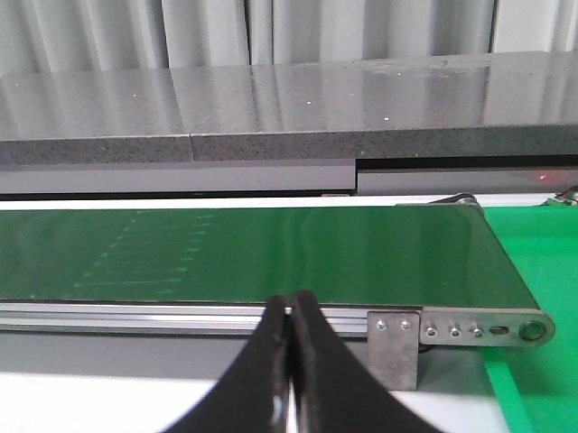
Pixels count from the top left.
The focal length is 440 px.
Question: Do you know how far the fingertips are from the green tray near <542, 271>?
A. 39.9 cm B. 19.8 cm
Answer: A

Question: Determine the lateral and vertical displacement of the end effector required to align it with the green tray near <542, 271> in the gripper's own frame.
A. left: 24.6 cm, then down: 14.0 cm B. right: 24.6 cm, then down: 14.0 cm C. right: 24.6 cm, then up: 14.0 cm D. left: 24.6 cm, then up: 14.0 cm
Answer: B

